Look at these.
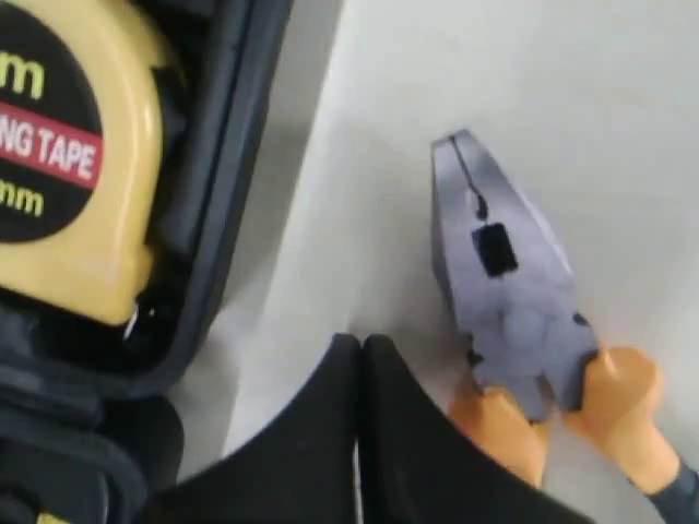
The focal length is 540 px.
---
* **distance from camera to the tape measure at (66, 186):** 96 mm
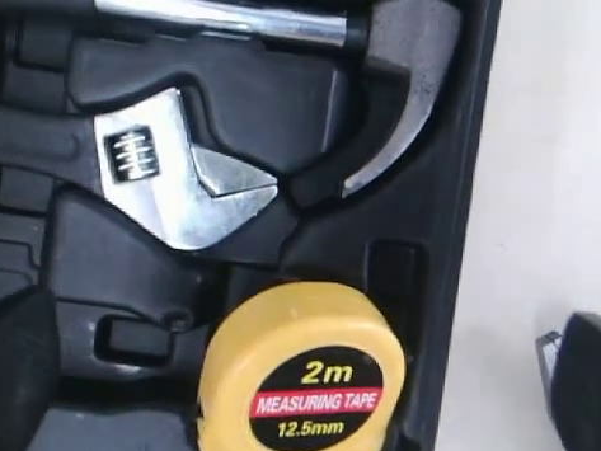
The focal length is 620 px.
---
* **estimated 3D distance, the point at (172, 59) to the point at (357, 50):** 58 mm
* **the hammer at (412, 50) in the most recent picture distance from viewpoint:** 192 mm
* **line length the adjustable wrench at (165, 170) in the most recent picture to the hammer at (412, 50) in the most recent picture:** 85 mm
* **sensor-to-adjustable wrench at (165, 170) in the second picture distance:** 193 mm
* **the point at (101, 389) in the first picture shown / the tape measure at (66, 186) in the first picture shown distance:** 41 mm
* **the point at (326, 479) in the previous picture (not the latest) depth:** 62 mm
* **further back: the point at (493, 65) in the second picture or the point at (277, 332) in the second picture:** The point at (493, 65) in the second picture
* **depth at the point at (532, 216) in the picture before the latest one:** 116 mm
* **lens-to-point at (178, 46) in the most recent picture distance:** 193 mm
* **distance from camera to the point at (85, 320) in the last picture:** 213 mm
